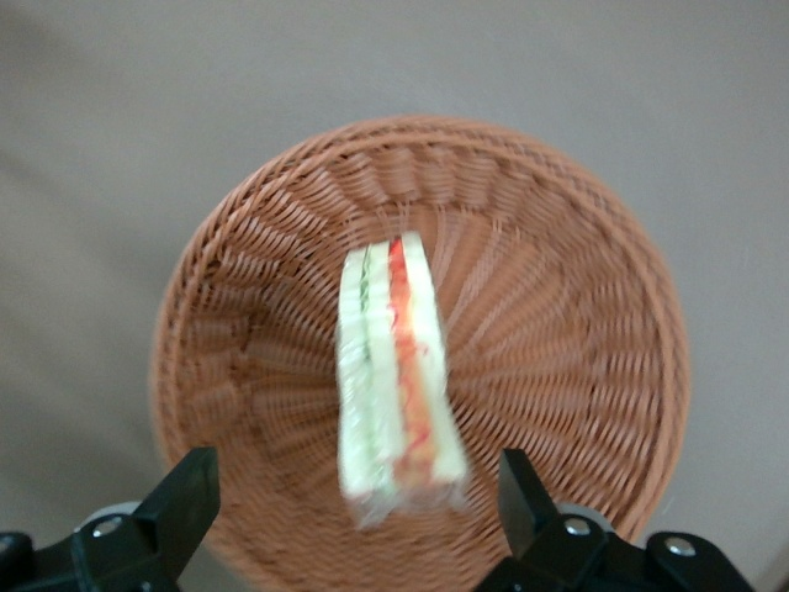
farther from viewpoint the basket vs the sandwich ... basket
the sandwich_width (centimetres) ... 4.9
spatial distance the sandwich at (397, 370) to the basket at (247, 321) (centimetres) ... 13.0
